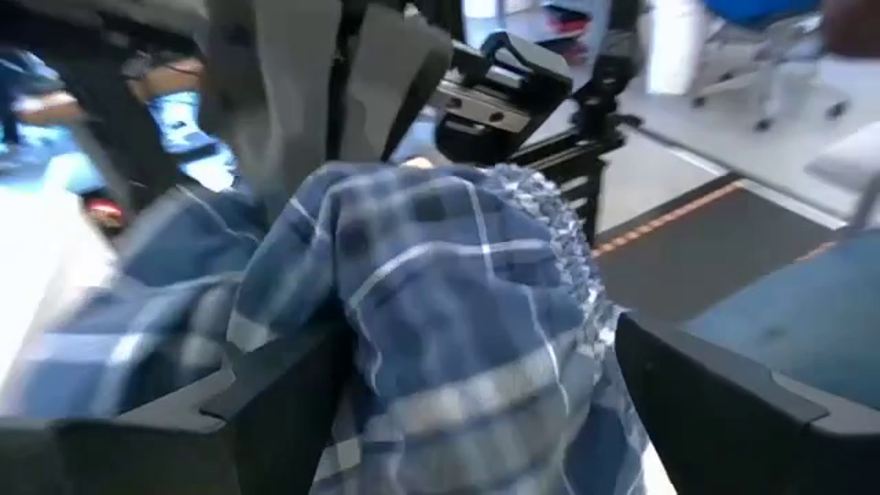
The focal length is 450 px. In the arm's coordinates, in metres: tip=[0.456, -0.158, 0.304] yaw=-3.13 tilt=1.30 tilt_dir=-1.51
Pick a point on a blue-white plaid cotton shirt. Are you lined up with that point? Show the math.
Blue-white plaid cotton shirt: at (440, 316)
Where the gripper would land if lowered vertically: (485, 330)
Offset right in the picture: about -0.007 m
Offset up in the picture: about -0.015 m, ignoring height (the point only appears above the landing spot because of the viewpoint)
Picture right, in the arm's axes = (cos(yaw), sin(yaw)) = (cos(-3.13), sin(-3.13)) = (-1.000, -0.012)
Picture up, in the arm's axes = (-sin(yaw), cos(yaw)) = (0.012, -1.000)
Move = offset right * picture right + offset up * picture up = -0.007 * (-1.000, -0.012) + (-0.015) * (0.012, -1.000) = (0.007, 0.015) m
New position = tip + move = (0.456, -0.158) + (0.007, 0.015) = (0.463, -0.143) m
Length of the move = sqrt(0.007^2 + 0.015^2) = 0.017 m
Lined up (within 0.02 m)? 0.017 < 0.02, so yes
